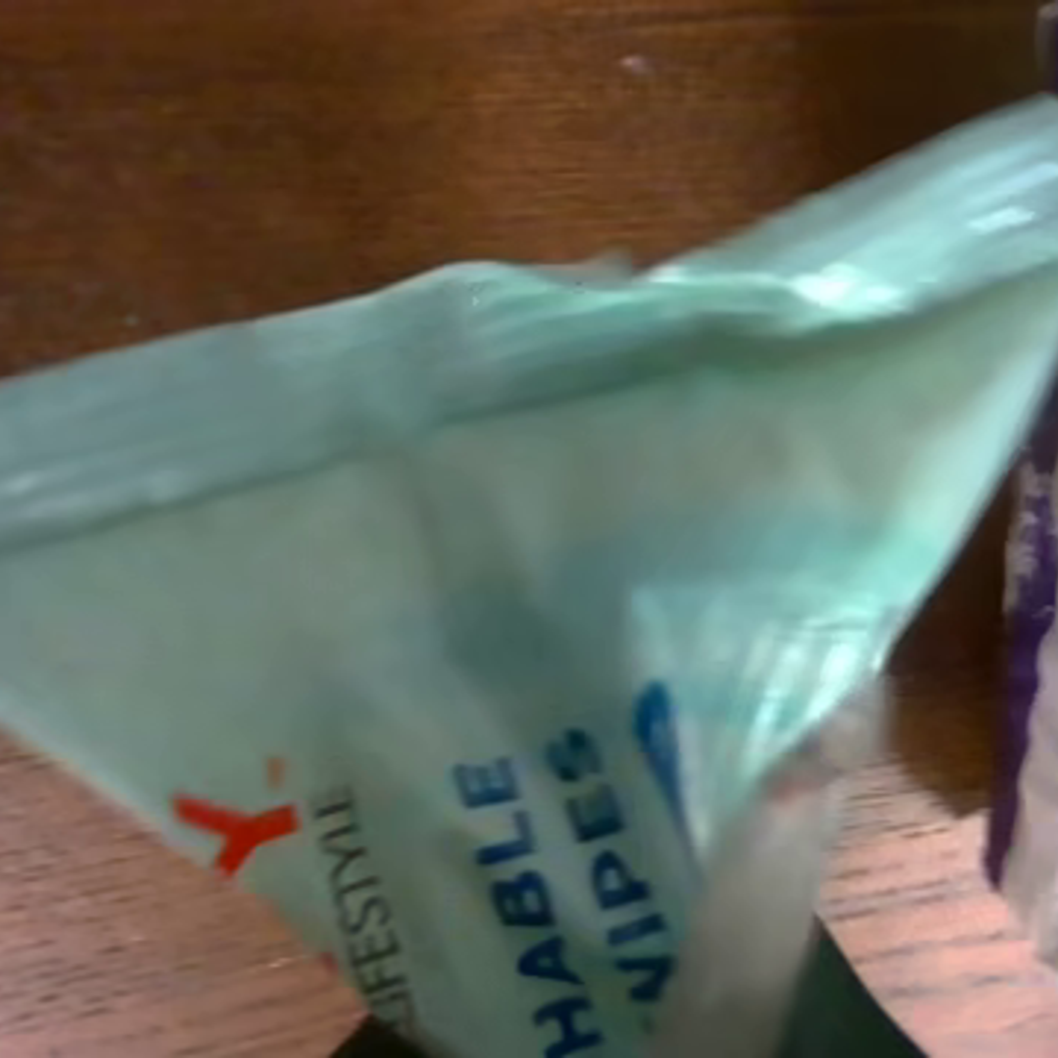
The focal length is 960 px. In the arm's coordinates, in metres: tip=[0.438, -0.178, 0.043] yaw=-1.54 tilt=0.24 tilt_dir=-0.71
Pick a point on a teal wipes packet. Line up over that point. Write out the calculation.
Teal wipes packet: at (433, 568)
Spot straight below the gripper: (577, 666)
Error right in the picture ≈ -0.019 m
Error up in the picture ≈ 0.018 m
Picture right, in the arm's axes = (cos(yaw), sin(yaw)) = (cos(-1.54), sin(-1.54)) = (0.031, -1.000)
Picture up, in the arm's axes = (-sin(yaw), cos(yaw)) = (1.000, 0.031)
Move = error right × picture right + error up × picture up = -0.019 × (0.031, -1.000) + 0.018 × (1.000, 0.031) = (0.017, 0.020) m
Target = tip + move = (0.438, -0.178) + (0.017, 0.020) = (0.455, -0.158) m
Length of the move = √(0.017² + 0.020²) = 0.026 m
Already lined up (within 0.02 m)? 0.026 ≥ 0.02, so no
